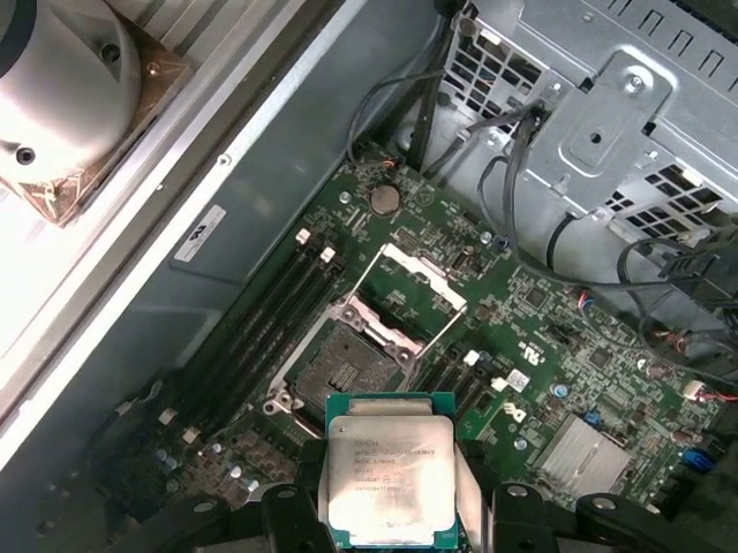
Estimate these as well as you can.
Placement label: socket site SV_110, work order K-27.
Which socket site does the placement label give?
SV_110

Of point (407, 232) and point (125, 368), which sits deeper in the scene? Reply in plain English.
Of point (407, 232) and point (125, 368), the more distant from the viewpoint is point (407, 232).

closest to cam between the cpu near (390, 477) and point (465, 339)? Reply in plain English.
Depth-wise, of the cpu near (390, 477) and point (465, 339), the nearer is the cpu near (390, 477).

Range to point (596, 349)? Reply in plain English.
Relative to the camera, point (596, 349) sits at a depth of 30.8 cm.

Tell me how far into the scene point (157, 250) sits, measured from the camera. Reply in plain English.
From the viewpoint of this photo, point (157, 250) is 16.8 cm away.

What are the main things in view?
Processor, green motherboard, memory slots, cables, metal case

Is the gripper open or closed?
Closed on the processor

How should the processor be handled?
Hold it gently by its edges and avoid touching the contacts underneath.

